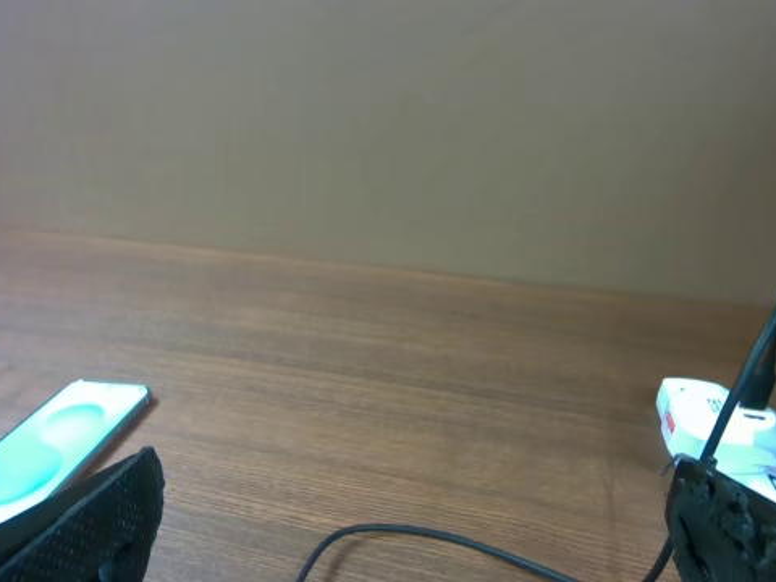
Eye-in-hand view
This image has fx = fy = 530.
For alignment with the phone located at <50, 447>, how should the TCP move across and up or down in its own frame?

The gripper should go 24.3 centimetres to the left and 16.6 centimetres down.

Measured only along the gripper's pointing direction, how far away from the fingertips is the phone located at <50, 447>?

19.5 centimetres more.

